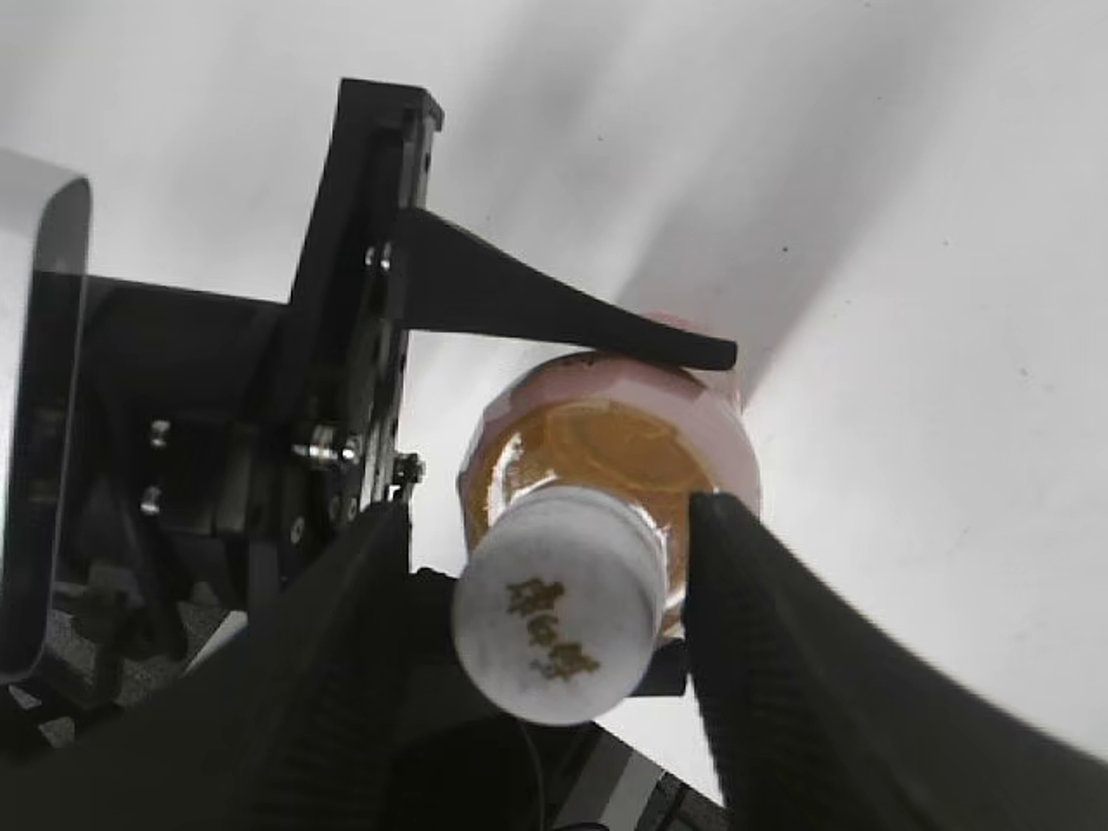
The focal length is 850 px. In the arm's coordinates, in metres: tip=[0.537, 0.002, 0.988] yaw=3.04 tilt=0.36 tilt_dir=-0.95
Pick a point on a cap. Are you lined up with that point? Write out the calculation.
Cap: pixel (558, 625)
Spot straight below the gripper: (549, 562)
Error right in the image ≈ 0.003 m
Error up in the image ≈ -0.008 m
Image right, in the arm's axes = (cos(yaw), sin(yaw)) = (cos(3.04), sin(3.04)) = (-0.995, 0.101)
Image up, in the arm's axes = (-sin(yaw), cos(yaw)) = (-0.101, -0.995)
Move = error right × image right + error up × image up = 0.003 × (-0.995, 0.101) + (-0.008) × (-0.101, -0.995) = (-0.002, 0.008) m
New position = tip + move = (0.537, 0.002) + (-0.002, 0.008) = (0.535, 0.010) m
Distance to move = √((-0.002)² + 0.008²) = 0.008 m
Lined up (within 0.02 m)? 0.008 < 0.02, so yes
